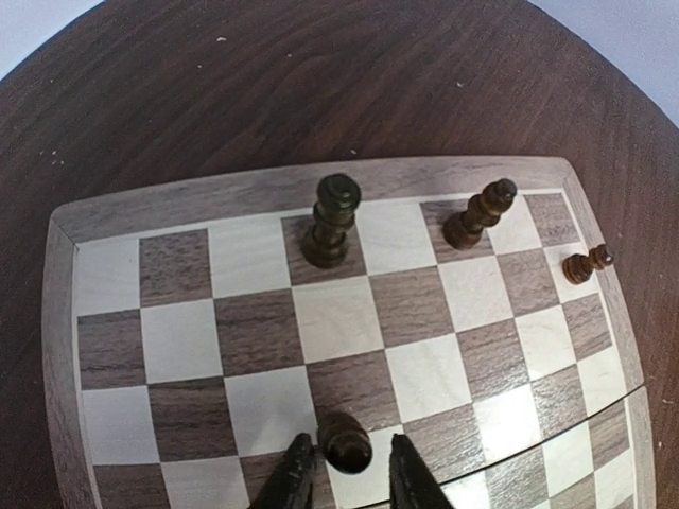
Input: Compute the norm of the vector from pixel (x=491, y=455) to pixel (x=240, y=440). Report lengths in metres.
Output: 0.099
Input: distance from camera to pixel (x=213, y=457)? Report lengths in metres.
Output: 0.110
Input: Which is closer: pixel (x=491, y=455), pixel (x=251, y=143)?
Output: pixel (x=491, y=455)
